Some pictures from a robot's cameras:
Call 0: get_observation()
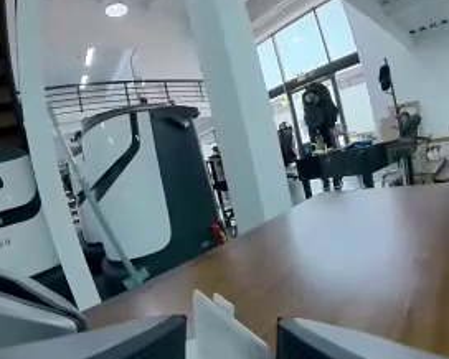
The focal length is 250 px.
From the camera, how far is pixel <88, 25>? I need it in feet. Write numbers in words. seventeen feet
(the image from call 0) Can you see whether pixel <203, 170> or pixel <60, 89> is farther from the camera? pixel <60, 89>
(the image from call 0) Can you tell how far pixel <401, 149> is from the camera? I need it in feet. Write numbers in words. five feet
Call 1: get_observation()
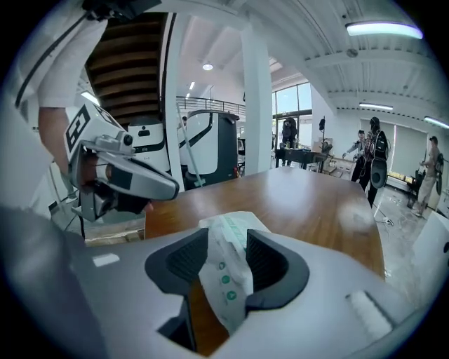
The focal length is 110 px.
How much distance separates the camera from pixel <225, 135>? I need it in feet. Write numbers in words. four feet
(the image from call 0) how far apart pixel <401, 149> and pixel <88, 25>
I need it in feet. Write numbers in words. twenty-three feet
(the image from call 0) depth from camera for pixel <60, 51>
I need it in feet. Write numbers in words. seventeen feet
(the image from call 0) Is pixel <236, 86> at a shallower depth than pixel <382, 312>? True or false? false
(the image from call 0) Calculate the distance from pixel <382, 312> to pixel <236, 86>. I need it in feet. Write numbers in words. three feet
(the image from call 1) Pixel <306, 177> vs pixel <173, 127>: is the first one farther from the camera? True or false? false
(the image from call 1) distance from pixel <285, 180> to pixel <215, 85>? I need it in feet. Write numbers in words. twenty-four feet
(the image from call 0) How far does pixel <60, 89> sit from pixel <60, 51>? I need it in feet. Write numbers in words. three feet
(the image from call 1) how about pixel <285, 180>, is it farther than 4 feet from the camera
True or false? false
